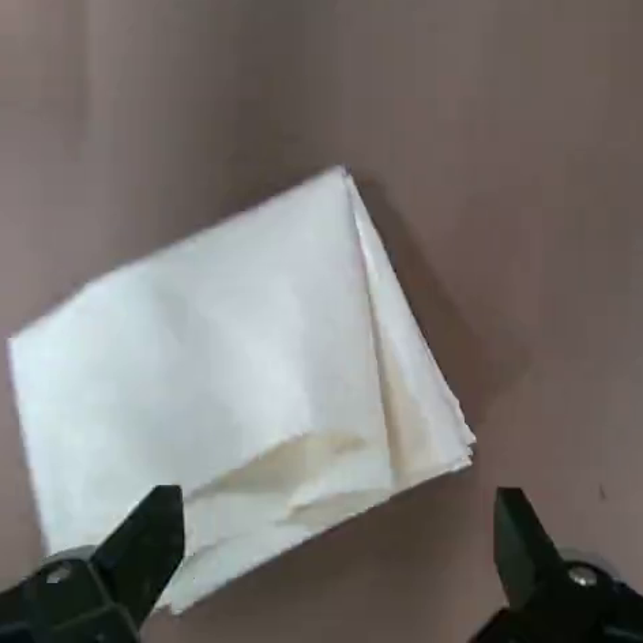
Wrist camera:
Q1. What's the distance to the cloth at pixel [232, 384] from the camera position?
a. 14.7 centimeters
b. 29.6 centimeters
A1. b

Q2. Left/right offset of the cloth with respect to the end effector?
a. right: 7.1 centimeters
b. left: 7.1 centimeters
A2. b

